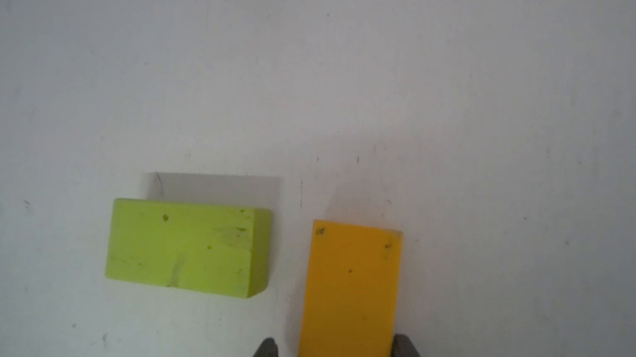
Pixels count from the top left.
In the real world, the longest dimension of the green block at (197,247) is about 2.3 inches.
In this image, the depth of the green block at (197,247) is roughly 3.8 inches.
